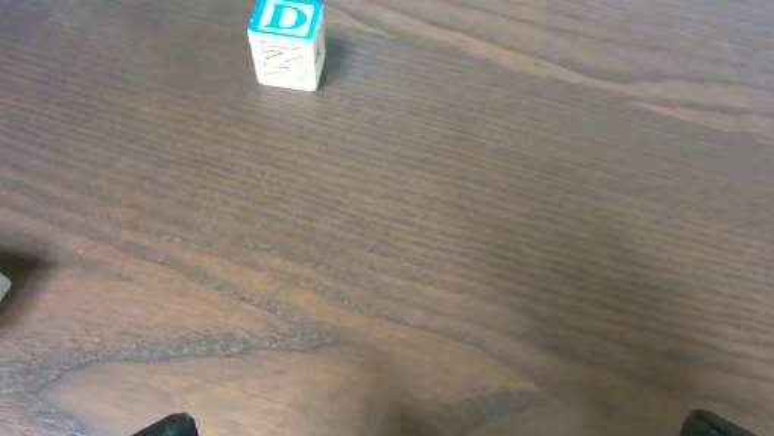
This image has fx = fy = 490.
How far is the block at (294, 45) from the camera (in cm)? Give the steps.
Physical span ≈ 3.3 cm
Opposite edges: (251, 45), (324, 45)
Span in the image = 324 − 251 = 73 px
Distance = focal length × physical span ÷ span in the image = 490 × 3.3 ÷ 73 = 22.2 cm
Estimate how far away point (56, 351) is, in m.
0.174
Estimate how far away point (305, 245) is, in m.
0.208
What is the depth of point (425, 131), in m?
0.247
